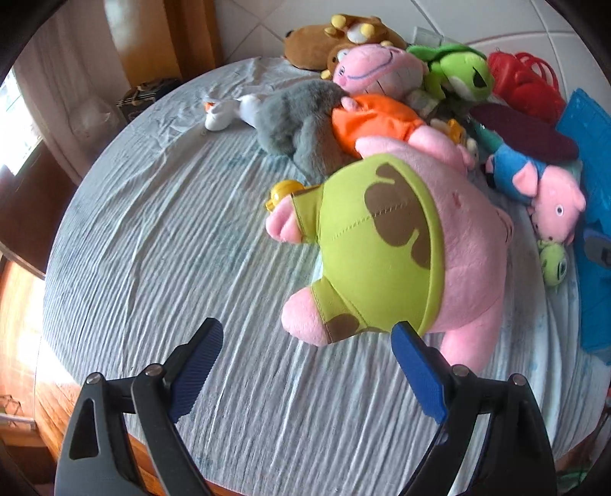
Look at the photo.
3D dist the bench at <153, 236> to point <264, 70> = 51.1 cm
3D dist point <495, 184> to the pink star plush at <385, 243> = 33.0 cm
3D dist point <469, 252> to point <413, 118> = 20.7 cm
3D dist point <306, 336> to point <157, 92> = 82.1 cm
the bench at <153, 236> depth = 24.2 cm
